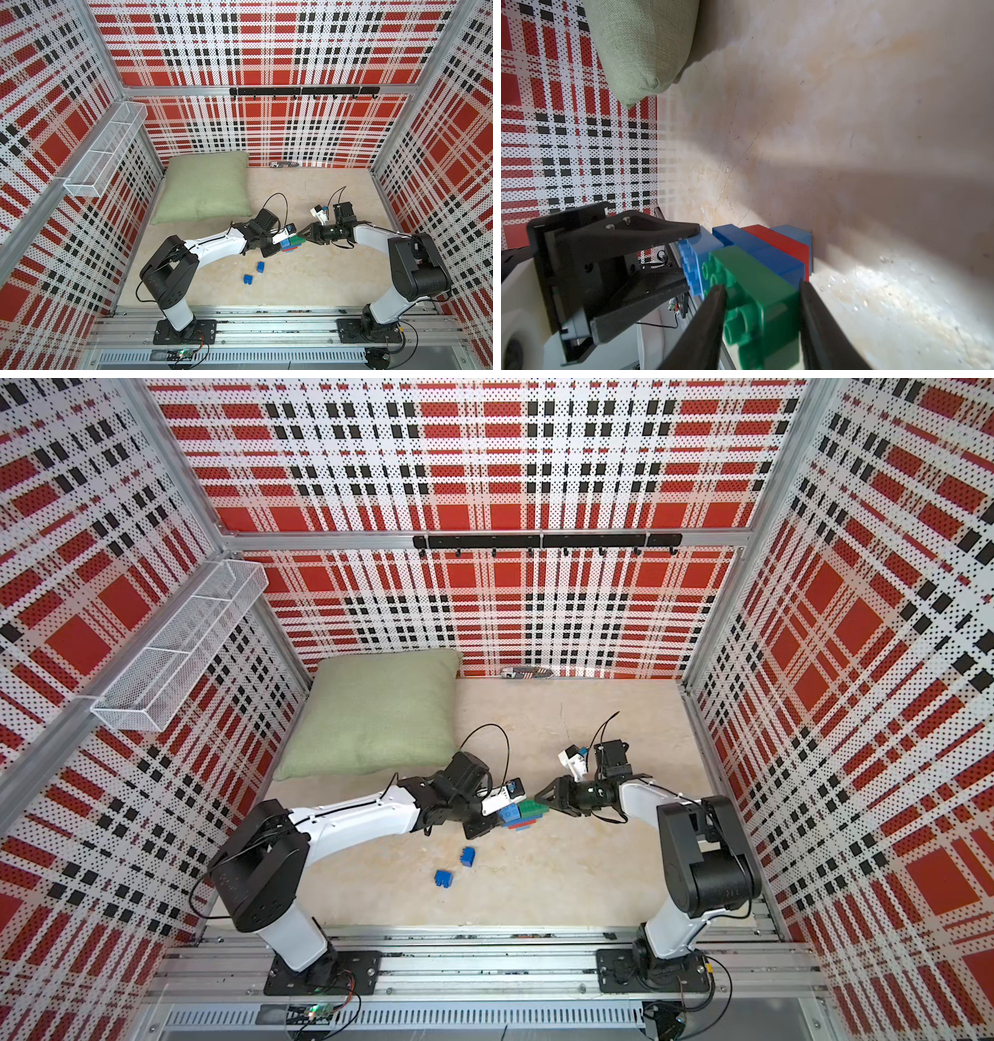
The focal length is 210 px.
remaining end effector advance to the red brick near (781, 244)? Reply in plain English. That'd be 4.5 centimetres.
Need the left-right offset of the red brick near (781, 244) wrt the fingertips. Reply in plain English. I'd say 1.4 centimetres to the right.
